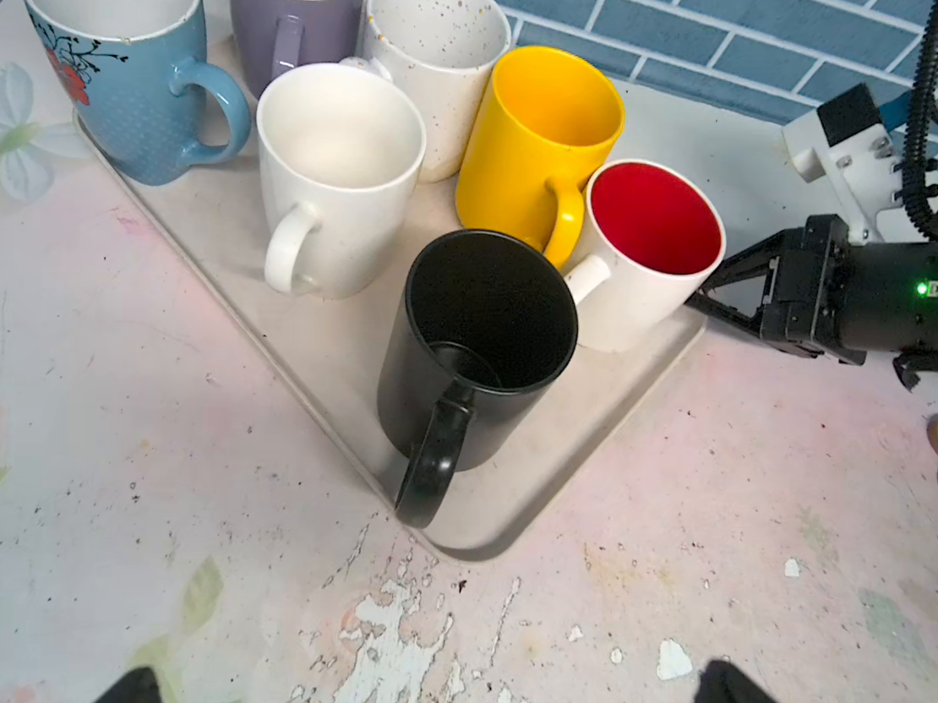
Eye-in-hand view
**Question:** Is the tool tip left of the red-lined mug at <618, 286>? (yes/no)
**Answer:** yes

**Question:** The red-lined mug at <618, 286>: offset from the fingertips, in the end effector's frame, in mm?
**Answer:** right by 109, down by 31 and forward by 243

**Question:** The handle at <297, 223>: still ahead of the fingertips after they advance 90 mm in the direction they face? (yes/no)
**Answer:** yes

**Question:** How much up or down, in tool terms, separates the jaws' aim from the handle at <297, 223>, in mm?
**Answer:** up by 17

